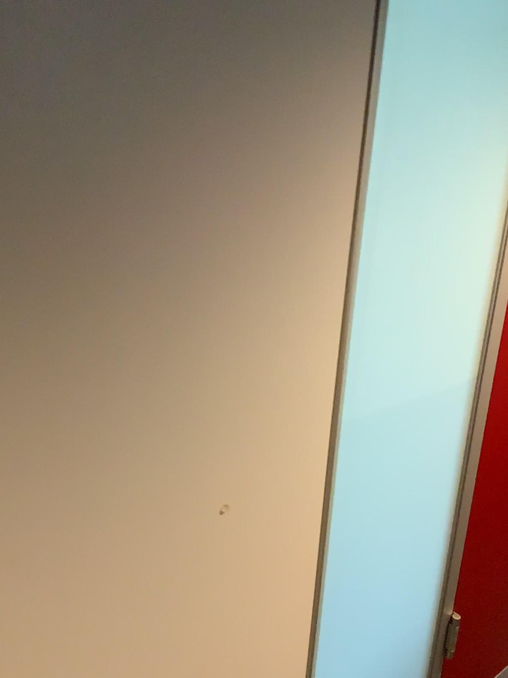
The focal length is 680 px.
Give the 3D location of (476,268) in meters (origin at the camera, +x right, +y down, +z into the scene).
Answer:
(0.44, -0.14, 1.35)

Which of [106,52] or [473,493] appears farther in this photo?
[473,493]

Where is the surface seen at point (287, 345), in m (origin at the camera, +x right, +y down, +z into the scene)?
(0.05, 0.01, 1.03)

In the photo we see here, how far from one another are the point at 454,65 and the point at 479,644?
1.55 metres

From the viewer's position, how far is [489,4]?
115 centimetres

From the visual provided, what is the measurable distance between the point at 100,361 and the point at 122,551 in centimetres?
28

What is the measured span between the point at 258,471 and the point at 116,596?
0.27 m

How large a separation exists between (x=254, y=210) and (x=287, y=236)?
0.07 meters

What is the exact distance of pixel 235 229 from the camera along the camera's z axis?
2.95 ft

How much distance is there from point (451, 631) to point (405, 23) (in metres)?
1.42

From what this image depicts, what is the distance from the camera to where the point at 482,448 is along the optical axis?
1603 mm

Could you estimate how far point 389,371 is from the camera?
1241 millimetres

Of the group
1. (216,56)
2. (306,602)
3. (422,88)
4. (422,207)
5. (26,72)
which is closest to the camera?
(26,72)

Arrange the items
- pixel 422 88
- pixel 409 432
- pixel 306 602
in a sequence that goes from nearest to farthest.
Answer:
pixel 422 88, pixel 306 602, pixel 409 432

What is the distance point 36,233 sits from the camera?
0.72 m

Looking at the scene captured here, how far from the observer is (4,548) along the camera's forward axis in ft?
2.61

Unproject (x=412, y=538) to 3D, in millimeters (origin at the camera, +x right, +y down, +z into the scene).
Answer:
(343, 432, 1472)

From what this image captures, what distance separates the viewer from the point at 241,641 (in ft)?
3.76

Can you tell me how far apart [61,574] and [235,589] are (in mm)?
339

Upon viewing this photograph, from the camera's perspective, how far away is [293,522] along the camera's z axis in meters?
1.16

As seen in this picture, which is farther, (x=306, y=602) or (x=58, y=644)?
(x=306, y=602)

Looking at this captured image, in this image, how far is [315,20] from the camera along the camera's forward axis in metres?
0.89

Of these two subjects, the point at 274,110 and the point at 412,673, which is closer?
the point at 274,110
